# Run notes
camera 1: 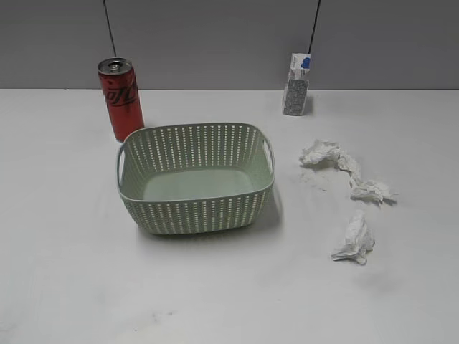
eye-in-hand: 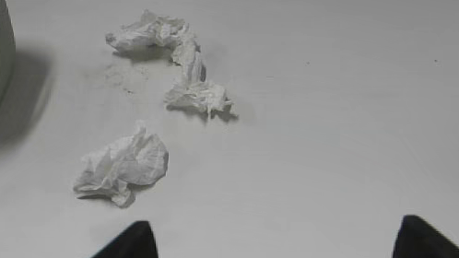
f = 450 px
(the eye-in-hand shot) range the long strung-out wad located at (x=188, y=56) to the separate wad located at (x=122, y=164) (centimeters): 15
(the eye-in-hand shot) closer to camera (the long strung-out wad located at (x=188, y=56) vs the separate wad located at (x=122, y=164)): separate wad
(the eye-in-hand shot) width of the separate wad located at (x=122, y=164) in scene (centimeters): 4
